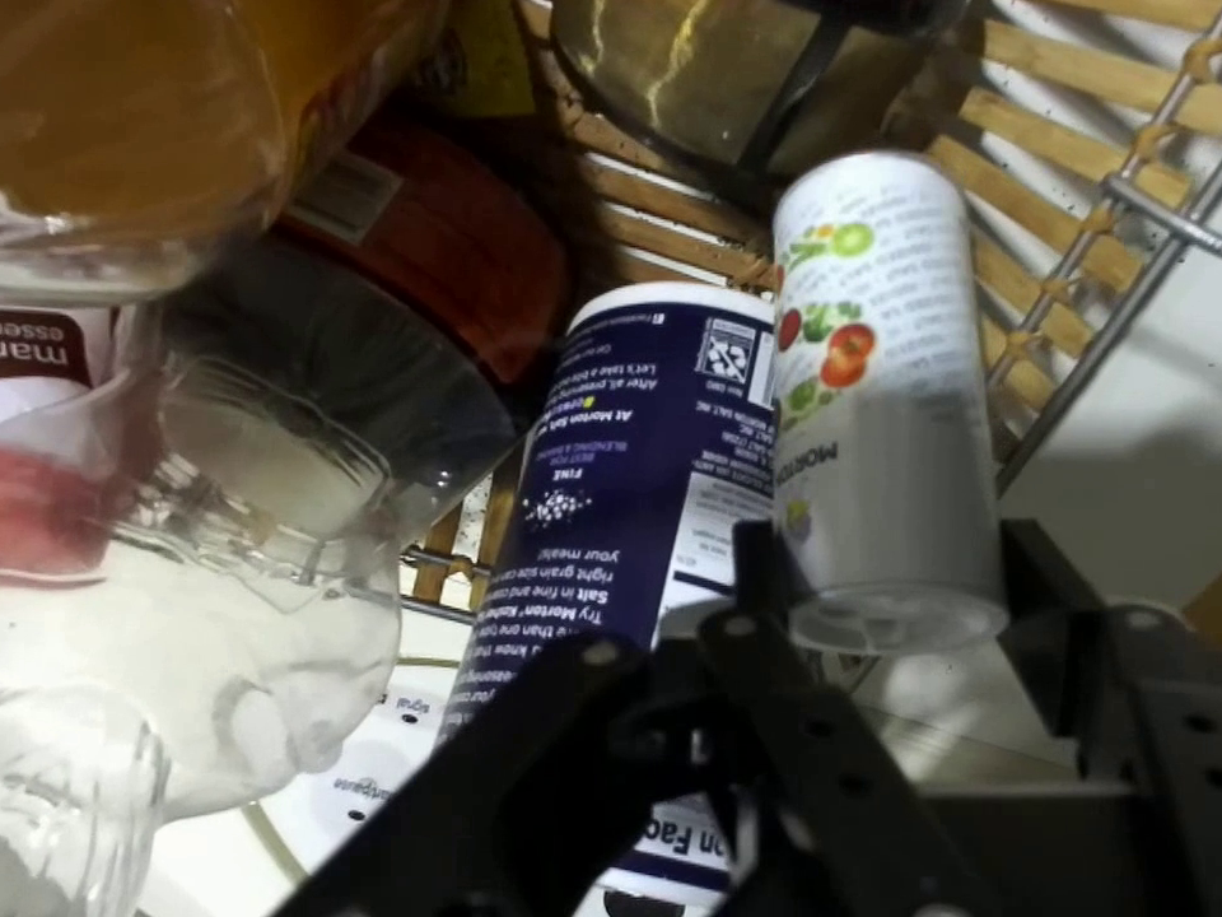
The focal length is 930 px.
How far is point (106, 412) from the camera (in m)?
0.17
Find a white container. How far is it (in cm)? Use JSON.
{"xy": [878, 395], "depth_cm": 16.0}
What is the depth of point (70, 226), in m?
0.13
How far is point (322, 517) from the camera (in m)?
0.18
